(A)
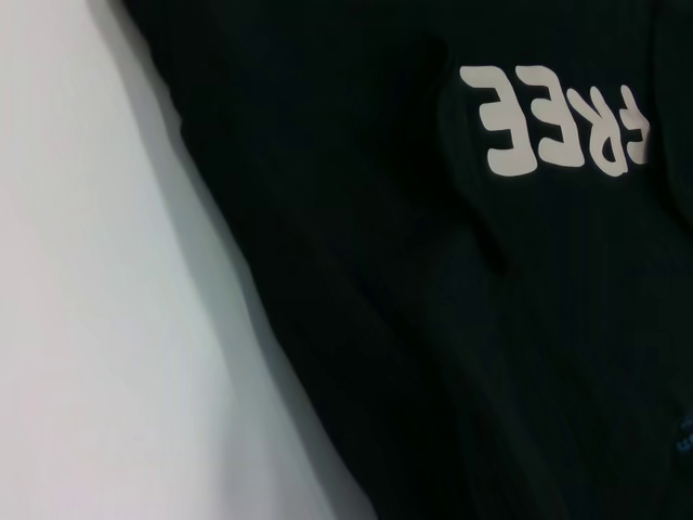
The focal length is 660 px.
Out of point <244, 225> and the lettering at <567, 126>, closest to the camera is point <244, 225>.
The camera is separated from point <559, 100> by 13.0 in.
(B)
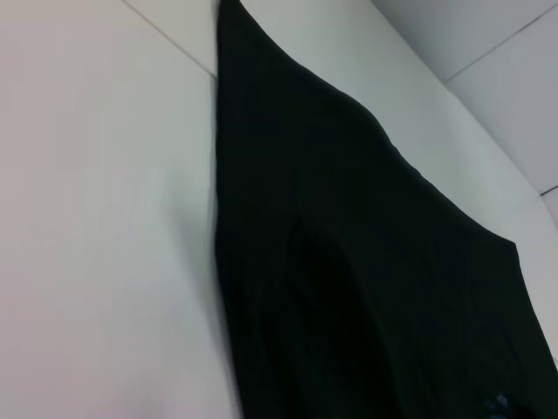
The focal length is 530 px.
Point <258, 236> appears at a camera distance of 11.5 in.
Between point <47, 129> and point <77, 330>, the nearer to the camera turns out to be point <77, 330>.
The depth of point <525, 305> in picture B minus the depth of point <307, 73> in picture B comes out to 6.9 in.
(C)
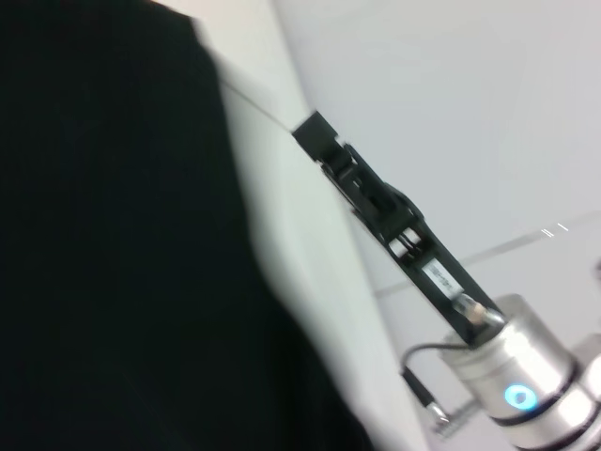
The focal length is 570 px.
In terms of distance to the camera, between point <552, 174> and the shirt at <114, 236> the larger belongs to point <552, 174>.
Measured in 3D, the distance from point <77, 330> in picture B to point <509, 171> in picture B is 40.2 in.
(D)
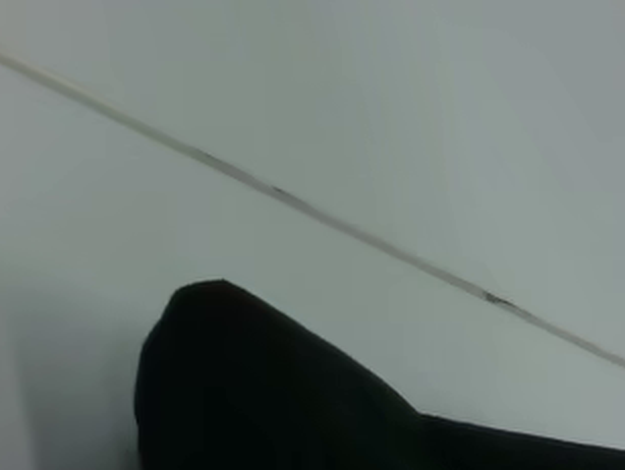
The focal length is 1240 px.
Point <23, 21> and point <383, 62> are 7.9 in apart.
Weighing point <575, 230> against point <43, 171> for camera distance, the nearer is point <43, 171>.
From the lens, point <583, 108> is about 25.9 in away.
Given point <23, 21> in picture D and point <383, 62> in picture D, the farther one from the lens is point <383, 62> in picture D.
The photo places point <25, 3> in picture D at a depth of 12.4 in.
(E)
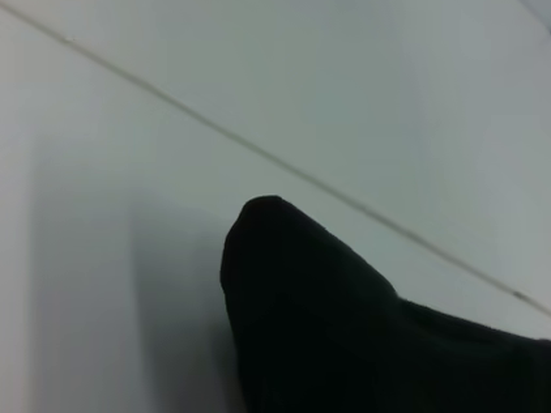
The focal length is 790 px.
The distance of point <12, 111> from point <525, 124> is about 22.0 in.
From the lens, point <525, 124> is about 28.1 in away.
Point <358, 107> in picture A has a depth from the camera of 10.0 in.
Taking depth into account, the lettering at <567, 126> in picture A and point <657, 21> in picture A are 6.5 in apart.
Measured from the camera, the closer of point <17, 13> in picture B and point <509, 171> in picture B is point <17, 13> in picture B.
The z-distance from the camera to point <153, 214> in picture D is 11.8 in.
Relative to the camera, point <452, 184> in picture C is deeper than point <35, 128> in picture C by 17.2 in.
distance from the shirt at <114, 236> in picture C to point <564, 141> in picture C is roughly 21.4 in
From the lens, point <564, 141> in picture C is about 25.1 in away.
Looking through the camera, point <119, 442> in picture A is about 7.1 in away.
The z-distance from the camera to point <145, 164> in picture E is 10.9 in.
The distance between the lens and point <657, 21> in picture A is 17.0 in.
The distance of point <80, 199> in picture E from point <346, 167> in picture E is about 7.3 in.
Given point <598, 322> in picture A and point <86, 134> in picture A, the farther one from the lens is point <598, 322> in picture A.
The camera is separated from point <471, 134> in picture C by 26.5 in.
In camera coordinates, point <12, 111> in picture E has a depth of 9.5 in.
